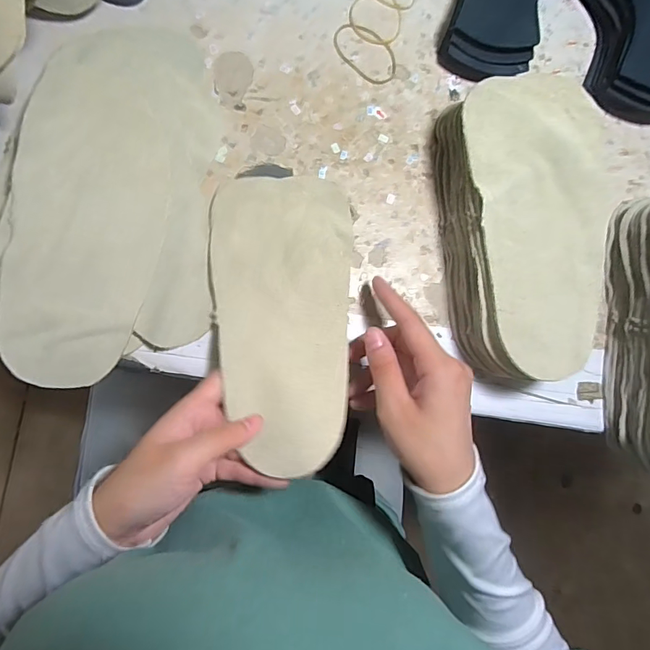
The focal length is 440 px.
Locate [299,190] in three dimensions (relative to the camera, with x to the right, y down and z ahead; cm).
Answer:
(-1.9, -9.8, 32.3)

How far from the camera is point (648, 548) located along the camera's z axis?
50.21 inches

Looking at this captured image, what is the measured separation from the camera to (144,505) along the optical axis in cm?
23.7

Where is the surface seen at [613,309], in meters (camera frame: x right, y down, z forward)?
(0.229, -0.012, 0.352)

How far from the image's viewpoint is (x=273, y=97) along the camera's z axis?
33.5 cm

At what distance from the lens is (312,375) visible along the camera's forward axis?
295 mm

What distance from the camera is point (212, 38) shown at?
1.079 ft

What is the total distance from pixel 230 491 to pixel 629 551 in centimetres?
143.8

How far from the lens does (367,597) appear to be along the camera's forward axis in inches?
8.04

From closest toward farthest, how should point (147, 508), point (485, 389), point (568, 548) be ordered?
1. point (147, 508)
2. point (485, 389)
3. point (568, 548)

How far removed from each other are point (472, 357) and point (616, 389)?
0.385 feet

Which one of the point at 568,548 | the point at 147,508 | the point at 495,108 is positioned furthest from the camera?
the point at 568,548

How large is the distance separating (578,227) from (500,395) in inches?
5.30

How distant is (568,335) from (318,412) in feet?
0.59

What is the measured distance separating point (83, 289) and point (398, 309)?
0.20 meters

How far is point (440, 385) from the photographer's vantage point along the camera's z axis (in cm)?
26.9

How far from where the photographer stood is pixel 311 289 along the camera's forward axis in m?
0.32

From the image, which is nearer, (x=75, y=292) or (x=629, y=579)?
(x=75, y=292)

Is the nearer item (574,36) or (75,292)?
(75,292)

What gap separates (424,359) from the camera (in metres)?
0.28

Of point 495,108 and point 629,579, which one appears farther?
point 629,579

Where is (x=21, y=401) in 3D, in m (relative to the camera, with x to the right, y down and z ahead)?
(-0.741, 0.187, 1.083)

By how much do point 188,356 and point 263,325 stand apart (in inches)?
2.33
